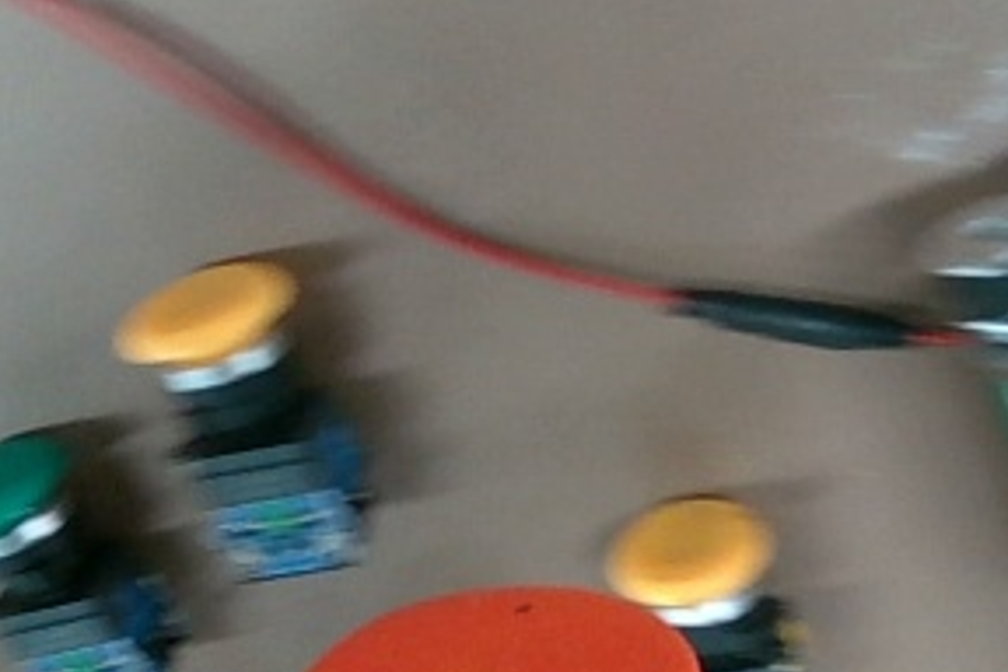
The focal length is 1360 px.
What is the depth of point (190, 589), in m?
0.397
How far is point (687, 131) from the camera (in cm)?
31.7
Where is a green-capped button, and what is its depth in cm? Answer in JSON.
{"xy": [12, 477], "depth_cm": 35.5}
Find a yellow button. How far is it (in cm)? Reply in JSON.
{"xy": [222, 309], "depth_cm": 32.4}
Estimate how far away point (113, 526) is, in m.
0.388
